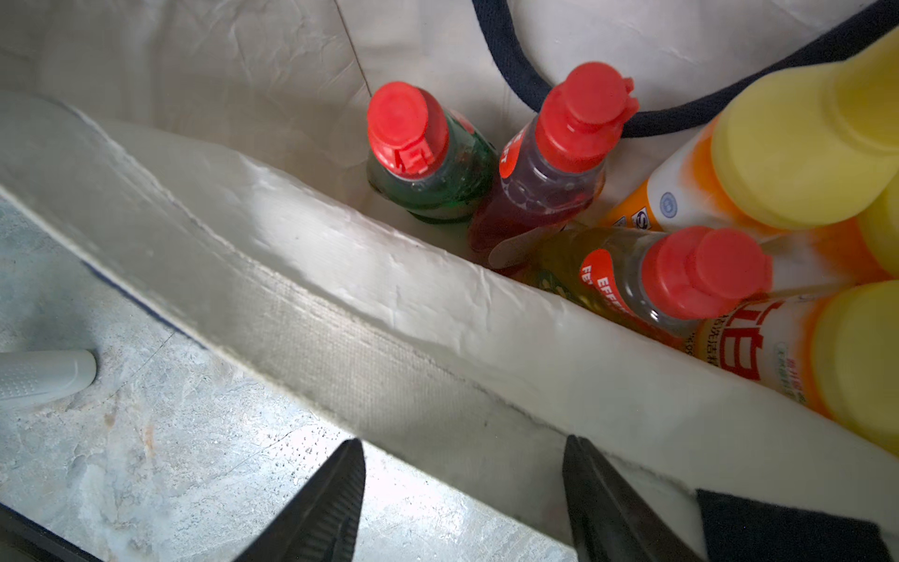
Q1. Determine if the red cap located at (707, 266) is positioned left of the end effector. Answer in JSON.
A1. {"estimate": false}

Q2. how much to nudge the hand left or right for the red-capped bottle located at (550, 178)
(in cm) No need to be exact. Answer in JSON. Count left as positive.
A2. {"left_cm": -4}

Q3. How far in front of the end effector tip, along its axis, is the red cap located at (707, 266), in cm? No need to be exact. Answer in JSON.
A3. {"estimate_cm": 3}

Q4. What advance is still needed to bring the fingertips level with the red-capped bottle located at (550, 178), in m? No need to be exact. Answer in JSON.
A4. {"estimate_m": 0.08}

